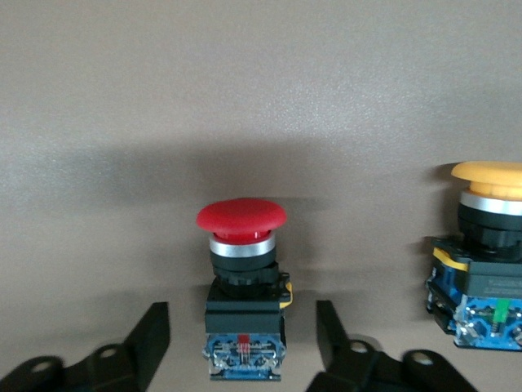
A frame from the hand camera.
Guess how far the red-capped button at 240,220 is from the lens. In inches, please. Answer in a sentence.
Seen from the camera, the red-capped button at 240,220 lies at a depth of 5.0 in.
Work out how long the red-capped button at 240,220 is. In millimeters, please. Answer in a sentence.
The length of the red-capped button at 240,220 is about 37 mm.
